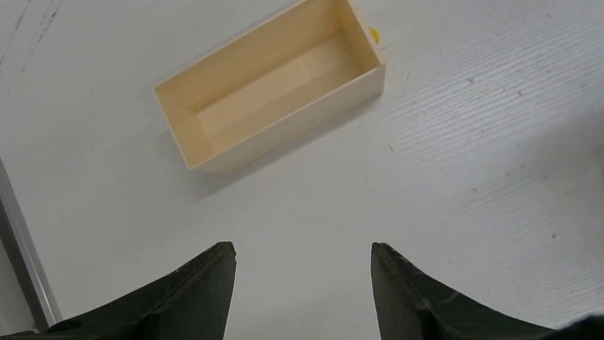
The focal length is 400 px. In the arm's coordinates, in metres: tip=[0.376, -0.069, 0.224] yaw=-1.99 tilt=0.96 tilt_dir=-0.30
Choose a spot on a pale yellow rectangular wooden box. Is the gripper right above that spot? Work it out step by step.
Pale yellow rectangular wooden box: pixel (308, 64)
Where the gripper would land: (349, 238)
Gap right in the image ~ -0.035 m
Gap up in the image ~ 0.159 m
Image right, in the arm's axes = (cos(yaw), sin(yaw)) = (cos(-1.99), sin(-1.99)) = (-0.407, -0.913)
Image up, in the arm's axes = (-sin(yaw), cos(yaw)) = (0.913, -0.407)
Move = gap right * image right + gap up * image up = -0.035 * (-0.407, -0.913) + 0.159 * (0.913, -0.407) = (0.159, -0.033) m
Goal = tip + move = (0.376, -0.069) + (0.159, -0.033) = (0.535, -0.102) m
Distance to move = sqrt(0.159**2 + (-0.033)**2) = 0.162 m
Lined up (within 0.02 m)? 0.162 >= 0.02, so no
